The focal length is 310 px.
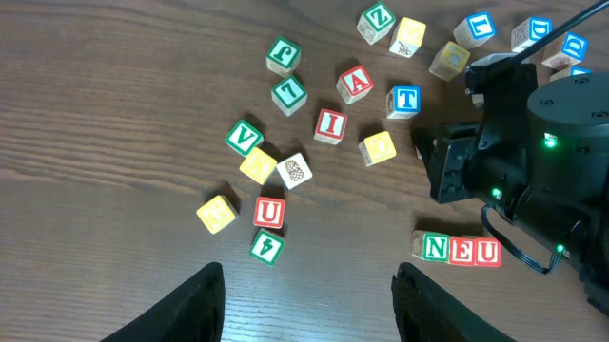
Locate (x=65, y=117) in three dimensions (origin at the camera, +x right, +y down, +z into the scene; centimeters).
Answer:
(-27.6, -6.2, 35.0)

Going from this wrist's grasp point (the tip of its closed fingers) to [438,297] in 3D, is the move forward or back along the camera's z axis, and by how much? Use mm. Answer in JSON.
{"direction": "back", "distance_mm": 25}

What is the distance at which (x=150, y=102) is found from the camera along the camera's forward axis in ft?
1.177

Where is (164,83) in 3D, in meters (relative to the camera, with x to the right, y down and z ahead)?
(-0.168, -0.104, 0.362)

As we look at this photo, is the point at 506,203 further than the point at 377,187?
No

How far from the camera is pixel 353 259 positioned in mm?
360

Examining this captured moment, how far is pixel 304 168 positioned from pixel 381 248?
0.438ft

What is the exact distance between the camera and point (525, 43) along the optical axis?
14.97 inches

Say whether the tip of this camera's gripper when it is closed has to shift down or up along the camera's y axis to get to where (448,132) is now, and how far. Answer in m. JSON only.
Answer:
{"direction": "up", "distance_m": 0.069}

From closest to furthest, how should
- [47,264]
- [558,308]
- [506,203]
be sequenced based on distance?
[506,203], [47,264], [558,308]

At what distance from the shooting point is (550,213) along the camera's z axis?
0.209m

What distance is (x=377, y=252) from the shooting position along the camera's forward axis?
0.363 m

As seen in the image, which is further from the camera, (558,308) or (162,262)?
(558,308)

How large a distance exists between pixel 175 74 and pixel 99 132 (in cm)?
10.9

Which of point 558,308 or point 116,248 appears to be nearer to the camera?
point 116,248

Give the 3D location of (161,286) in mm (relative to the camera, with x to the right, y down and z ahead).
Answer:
(-161, 128, 340)

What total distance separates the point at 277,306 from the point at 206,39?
32.5cm

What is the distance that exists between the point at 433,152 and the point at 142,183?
1.032ft

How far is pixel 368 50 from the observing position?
0.386 metres

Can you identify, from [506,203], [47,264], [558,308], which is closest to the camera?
[506,203]

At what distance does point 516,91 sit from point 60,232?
18.52 inches

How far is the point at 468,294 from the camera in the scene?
14.43 inches

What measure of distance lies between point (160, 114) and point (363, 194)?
256 mm

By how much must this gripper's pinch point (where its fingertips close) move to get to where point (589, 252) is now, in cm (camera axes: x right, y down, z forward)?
(17.9, 1.7, 9.7)

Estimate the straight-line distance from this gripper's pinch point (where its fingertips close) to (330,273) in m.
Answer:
0.276

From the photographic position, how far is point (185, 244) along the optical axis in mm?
347

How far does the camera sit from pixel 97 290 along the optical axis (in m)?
0.335
